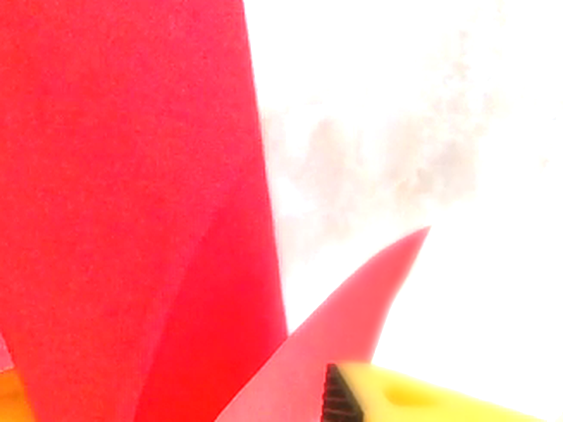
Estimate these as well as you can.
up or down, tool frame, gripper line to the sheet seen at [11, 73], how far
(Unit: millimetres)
35 millimeters up
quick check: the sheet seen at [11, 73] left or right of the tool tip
Left
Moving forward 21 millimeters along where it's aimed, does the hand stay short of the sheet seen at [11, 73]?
Yes
